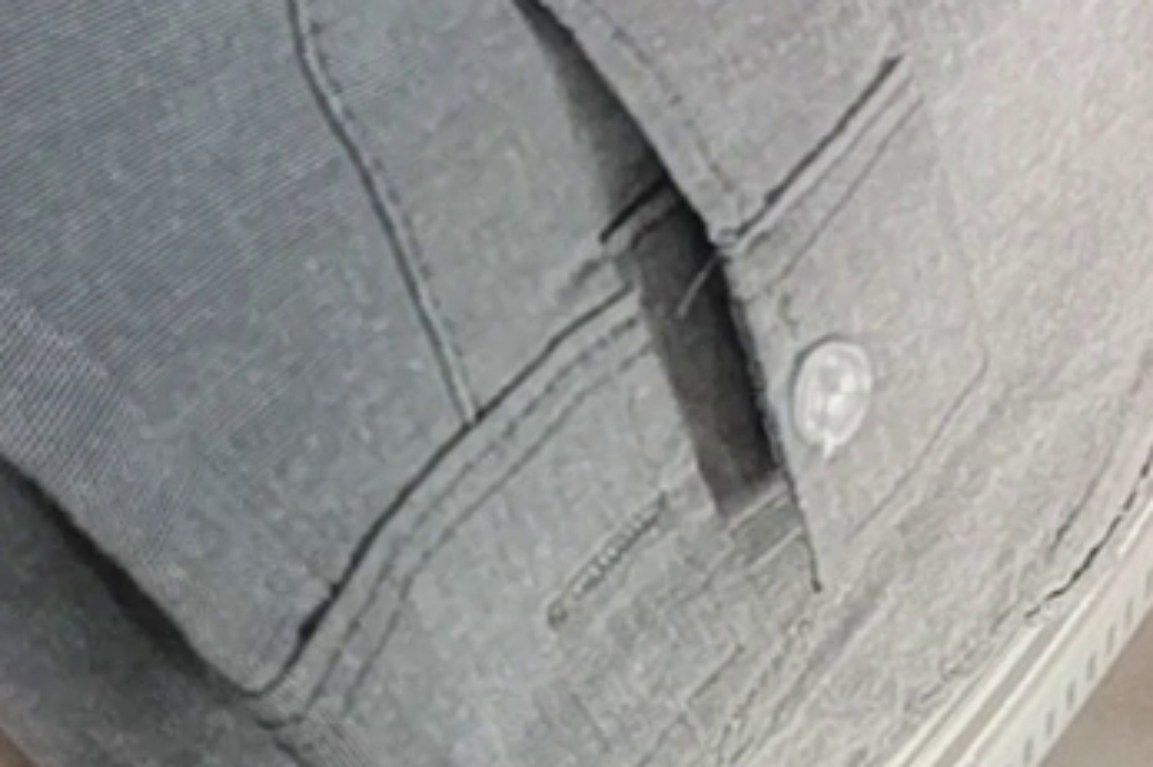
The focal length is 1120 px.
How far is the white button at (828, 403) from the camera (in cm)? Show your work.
Actual span ~ 1.5 cm
Edge pixels: (818, 452), (841, 341)
Apparent span = sqrt((841 - 818)**2 + (452 - 341)**2) = 113 px
Distance = focal length * actual span / apparent span = 1120 * 1.5 / 113 = 14.9 cm
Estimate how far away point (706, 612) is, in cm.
13.8
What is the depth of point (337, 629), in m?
0.104
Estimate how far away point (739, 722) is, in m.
0.150
